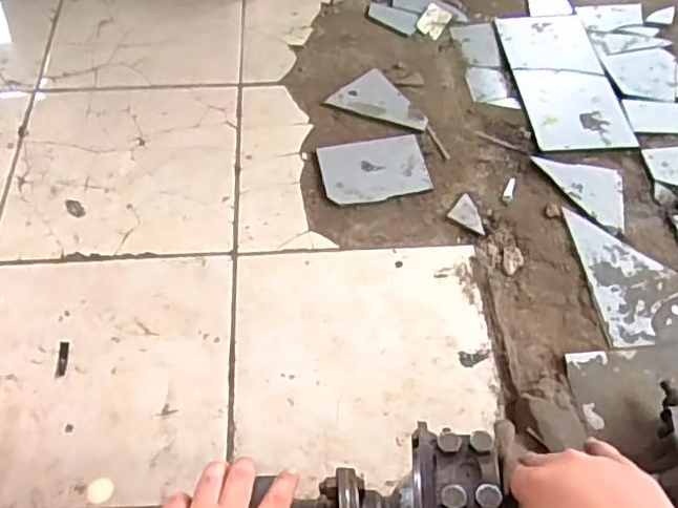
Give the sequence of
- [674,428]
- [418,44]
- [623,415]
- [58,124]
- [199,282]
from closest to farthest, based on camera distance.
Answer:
[674,428] < [623,415] < [199,282] < [58,124] < [418,44]

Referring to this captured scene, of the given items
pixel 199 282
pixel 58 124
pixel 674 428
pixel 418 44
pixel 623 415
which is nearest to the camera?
pixel 674 428

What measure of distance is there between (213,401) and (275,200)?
35.1 cm

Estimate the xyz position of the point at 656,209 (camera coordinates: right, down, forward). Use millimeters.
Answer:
(537, -76, 1074)

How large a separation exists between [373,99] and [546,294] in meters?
0.472

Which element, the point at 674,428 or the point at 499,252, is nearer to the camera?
the point at 674,428

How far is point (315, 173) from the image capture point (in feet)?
3.620

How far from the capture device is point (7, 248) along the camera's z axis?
1.011 metres

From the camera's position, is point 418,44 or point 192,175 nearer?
point 192,175

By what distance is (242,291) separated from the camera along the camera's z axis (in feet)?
3.256

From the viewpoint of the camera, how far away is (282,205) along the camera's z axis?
107.3 cm

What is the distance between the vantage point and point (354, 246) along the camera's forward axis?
103.0 cm

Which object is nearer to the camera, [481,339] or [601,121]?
[481,339]

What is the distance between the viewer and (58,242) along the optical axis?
3.345 feet

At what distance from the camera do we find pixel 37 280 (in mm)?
992

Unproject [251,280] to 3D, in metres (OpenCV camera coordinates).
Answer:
(-0.138, 0.042, 1.001)

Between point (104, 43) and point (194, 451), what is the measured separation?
805 mm

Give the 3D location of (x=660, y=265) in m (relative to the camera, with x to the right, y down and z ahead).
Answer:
(0.511, 0.017, 1.007)

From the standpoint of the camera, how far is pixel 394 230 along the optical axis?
1.053 m

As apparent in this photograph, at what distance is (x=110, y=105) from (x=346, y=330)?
1.988ft

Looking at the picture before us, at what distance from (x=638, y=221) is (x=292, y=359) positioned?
620mm

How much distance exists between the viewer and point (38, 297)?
97.7 centimetres

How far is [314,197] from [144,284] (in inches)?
12.31
